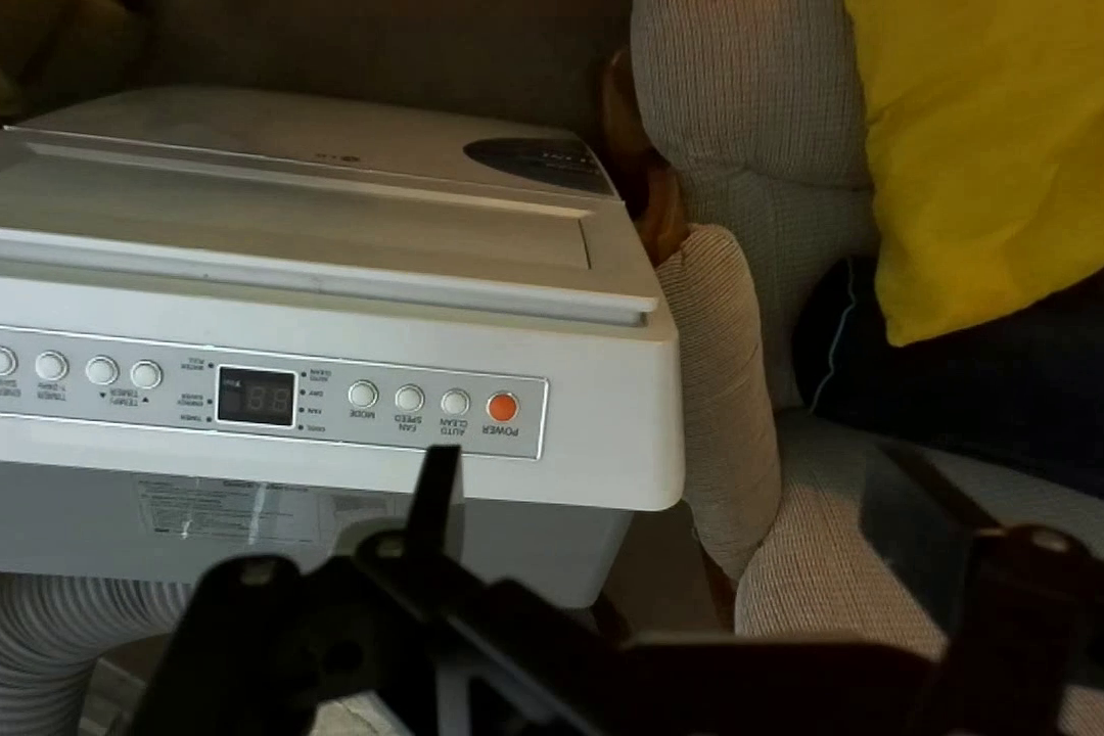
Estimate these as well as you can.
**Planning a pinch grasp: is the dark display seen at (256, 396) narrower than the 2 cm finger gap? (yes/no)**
No

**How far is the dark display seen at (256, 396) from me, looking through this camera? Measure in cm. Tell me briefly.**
The camera sees the dark display seen at (256, 396) at a depth of 41.0 cm.

